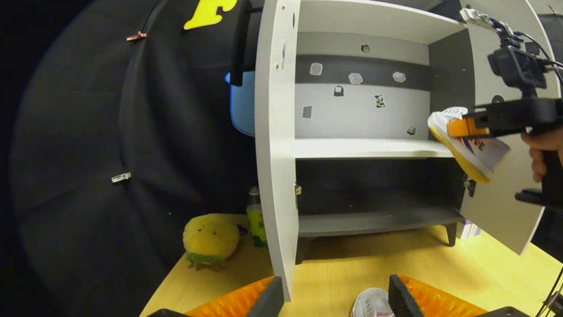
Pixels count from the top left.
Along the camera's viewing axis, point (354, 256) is 49 cm out.
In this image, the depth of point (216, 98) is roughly 81 cm.
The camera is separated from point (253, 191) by 61 cm.
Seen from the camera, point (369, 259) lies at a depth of 47 cm.
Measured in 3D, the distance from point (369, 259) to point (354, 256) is 4 cm.
